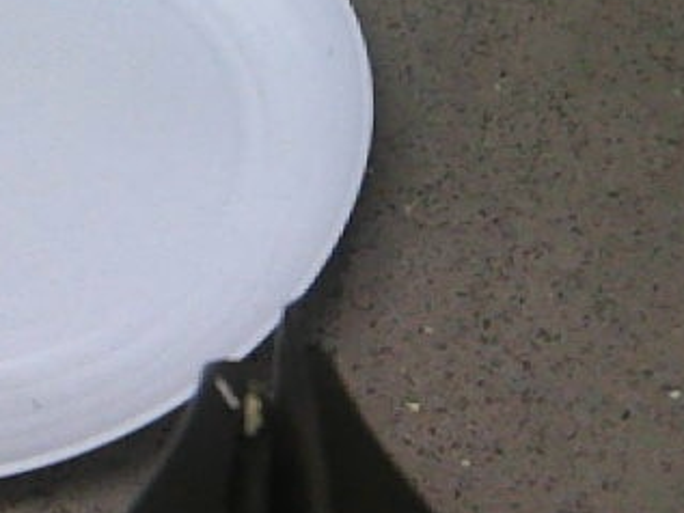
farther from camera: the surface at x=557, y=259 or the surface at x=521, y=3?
the surface at x=521, y=3

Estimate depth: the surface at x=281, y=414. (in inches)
4 in

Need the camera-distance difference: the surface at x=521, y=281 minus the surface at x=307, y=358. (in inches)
8 in

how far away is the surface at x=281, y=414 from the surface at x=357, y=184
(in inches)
7 in

